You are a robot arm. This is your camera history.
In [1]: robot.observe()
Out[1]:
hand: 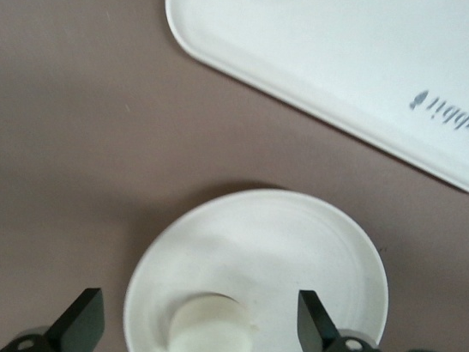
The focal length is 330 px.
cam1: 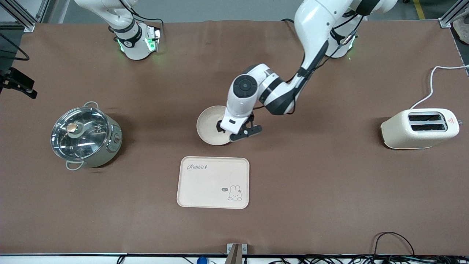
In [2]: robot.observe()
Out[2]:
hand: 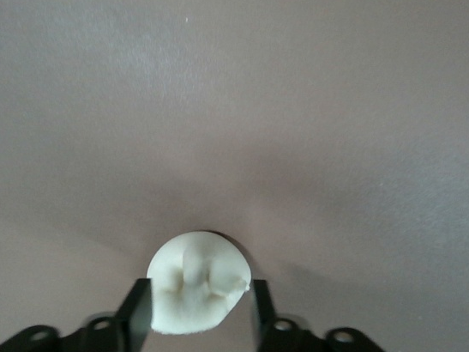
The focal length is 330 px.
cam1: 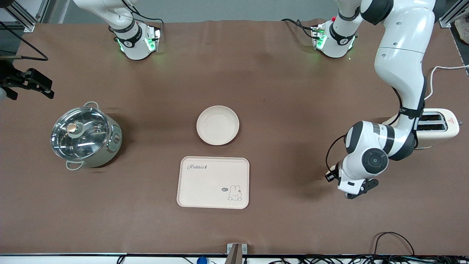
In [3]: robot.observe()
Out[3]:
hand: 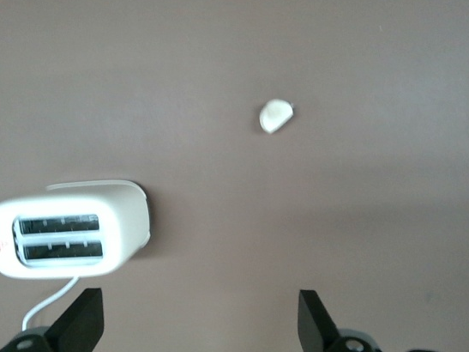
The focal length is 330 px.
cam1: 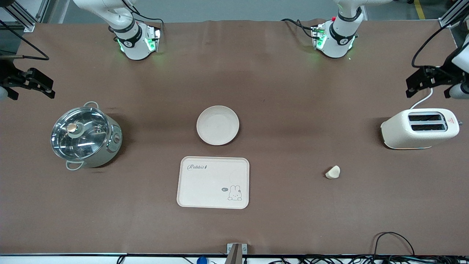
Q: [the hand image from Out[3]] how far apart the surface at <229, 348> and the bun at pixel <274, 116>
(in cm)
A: 47.6 centimeters
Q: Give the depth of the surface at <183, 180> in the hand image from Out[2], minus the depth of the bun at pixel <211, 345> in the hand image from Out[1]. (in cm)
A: -5.0 centimeters
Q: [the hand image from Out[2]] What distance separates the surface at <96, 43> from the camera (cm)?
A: 17.9 centimeters
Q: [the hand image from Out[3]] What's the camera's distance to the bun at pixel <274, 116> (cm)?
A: 59.5 centimeters
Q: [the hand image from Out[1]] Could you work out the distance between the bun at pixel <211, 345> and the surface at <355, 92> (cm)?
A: 20.9 centimeters
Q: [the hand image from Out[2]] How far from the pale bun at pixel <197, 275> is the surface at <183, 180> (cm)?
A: 5.4 centimeters
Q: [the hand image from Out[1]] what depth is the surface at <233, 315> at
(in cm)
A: 24.5 centimeters
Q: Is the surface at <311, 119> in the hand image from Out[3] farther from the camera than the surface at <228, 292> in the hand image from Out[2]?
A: Yes
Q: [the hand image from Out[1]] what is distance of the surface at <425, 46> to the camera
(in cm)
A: 23.7 centimeters
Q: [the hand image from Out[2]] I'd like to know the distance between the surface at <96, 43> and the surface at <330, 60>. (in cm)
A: 12.5 centimeters
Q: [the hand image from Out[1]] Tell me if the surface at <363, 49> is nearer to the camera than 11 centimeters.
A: No
